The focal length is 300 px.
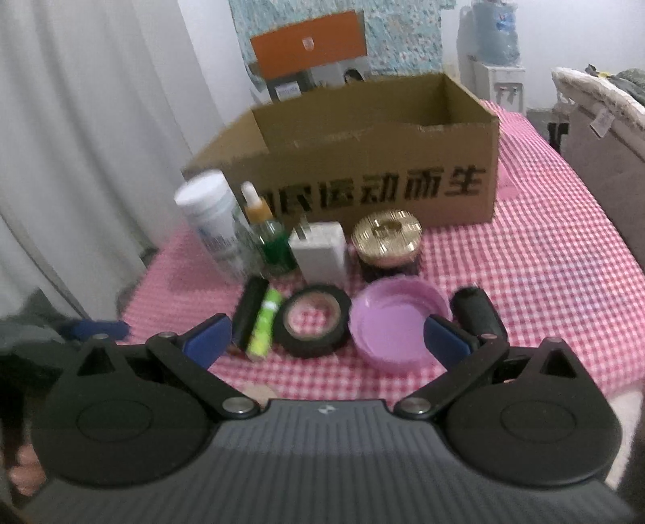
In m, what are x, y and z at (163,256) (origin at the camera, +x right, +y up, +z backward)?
(-0.241, -0.012, -0.401)

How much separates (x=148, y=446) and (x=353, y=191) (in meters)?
0.26

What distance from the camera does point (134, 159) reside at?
3.730 ft

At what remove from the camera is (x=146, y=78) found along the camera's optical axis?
1135 millimetres

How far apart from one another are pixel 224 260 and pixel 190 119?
146.9cm

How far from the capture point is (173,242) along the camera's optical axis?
42.1 cm

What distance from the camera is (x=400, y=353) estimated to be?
20.5 centimetres

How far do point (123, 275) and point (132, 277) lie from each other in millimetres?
53

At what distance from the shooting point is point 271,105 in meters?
0.44

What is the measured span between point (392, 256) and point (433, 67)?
6.102 feet

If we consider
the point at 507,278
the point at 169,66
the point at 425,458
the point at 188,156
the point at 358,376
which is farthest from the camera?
the point at 188,156

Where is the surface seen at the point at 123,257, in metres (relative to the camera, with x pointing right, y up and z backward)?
(-0.912, -0.043, -1.135)

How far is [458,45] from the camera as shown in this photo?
1.44m

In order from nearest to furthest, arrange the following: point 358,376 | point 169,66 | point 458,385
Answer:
point 458,385 < point 358,376 < point 169,66

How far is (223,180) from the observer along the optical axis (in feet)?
0.86

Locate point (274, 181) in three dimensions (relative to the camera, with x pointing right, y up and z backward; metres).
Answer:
(-0.051, 0.064, -0.283)

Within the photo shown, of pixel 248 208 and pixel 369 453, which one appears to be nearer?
pixel 369 453

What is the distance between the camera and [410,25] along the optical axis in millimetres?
1406

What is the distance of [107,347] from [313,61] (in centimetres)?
128.5

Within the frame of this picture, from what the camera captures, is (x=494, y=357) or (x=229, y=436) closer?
(x=229, y=436)

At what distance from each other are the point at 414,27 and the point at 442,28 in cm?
18.1

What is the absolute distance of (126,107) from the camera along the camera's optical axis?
1051mm

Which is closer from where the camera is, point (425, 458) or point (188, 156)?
point (425, 458)
